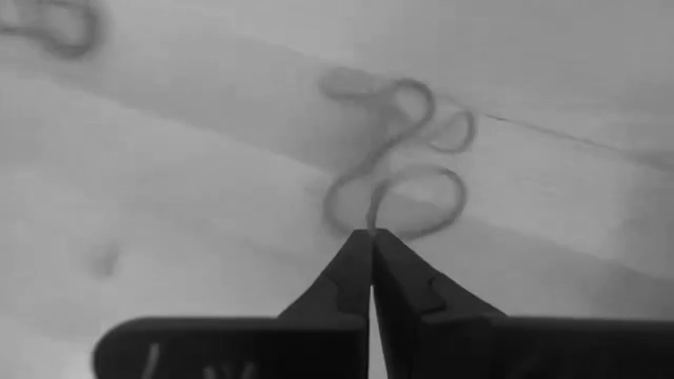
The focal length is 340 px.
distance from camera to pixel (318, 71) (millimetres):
154
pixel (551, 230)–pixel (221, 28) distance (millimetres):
176
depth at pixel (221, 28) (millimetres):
156
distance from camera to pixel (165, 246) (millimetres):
179
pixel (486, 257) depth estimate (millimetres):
159
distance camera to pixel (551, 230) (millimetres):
154
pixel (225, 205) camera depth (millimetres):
171
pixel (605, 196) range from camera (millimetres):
148
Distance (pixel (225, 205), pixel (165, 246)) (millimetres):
41
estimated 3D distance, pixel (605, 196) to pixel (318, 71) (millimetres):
138
